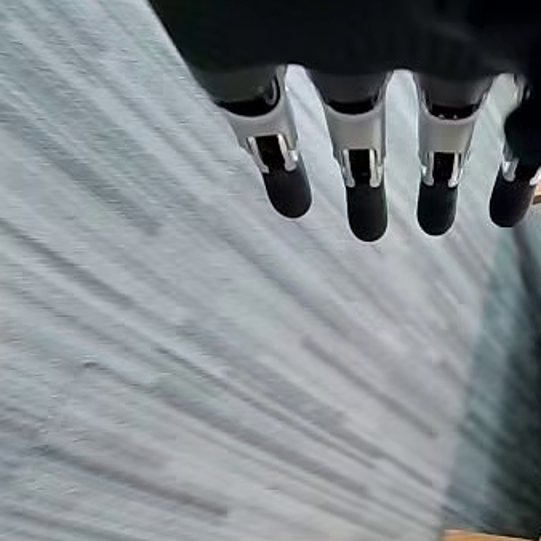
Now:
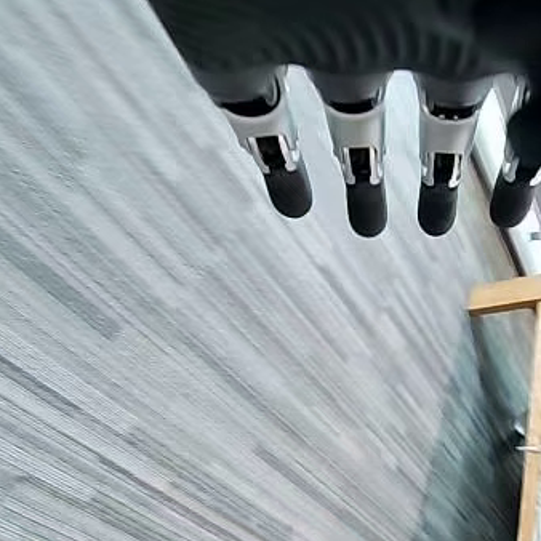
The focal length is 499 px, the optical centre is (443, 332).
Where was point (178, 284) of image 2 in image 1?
[210, 181]
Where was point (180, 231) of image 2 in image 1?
[204, 126]
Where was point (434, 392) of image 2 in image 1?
[474, 290]
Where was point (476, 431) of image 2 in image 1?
[518, 327]
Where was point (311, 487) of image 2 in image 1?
[358, 378]
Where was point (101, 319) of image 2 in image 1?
[141, 216]
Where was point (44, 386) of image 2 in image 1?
[98, 280]
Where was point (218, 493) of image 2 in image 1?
[272, 381]
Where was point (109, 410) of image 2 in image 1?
[162, 303]
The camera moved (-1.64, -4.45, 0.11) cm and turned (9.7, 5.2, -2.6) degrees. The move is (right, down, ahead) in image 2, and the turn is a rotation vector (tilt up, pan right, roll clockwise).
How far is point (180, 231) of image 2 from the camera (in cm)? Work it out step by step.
Same point in image 1: (204, 126)
Lens distortion: small
Corrected for the turn = (204, 126) rotated by (-9.7, -5.2, 2.6) degrees = (169, 201)
Disparity in y = 201 − 231 = -30 px
Pixels from centre = 201 − 332 = -131 px
Depth = (focal length × move down − pixels from centre × move ahead) ÷ disparity = (499 × (-4.45) − (-131) × 0.11) ÷ (-30) = (-2220.55 − (-14.41)) ÷ (-30) = -2206.14 ÷ (-30) = 73.5 cm
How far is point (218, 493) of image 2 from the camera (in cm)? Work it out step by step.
Same point in image 1: (272, 381)
Lens distortion: small
Corrected for the turn = (272, 381) rotated by (-9.7, -5.2, 2.6) degrees = (209, 463)
Disparity in y = 463 − 493 = -30 px
Pixels from centre = 463 − 332 = 131 px
Depth = (focal length × move down − pixels from centre × move ahead) ÷ disparity = (499 × (-4.45) − 131 × 0.11) ÷ (-30) = (-2220.55 − 14.41) ÷ (-30) = -2234.96 ÷ (-30) = 74.5 cm
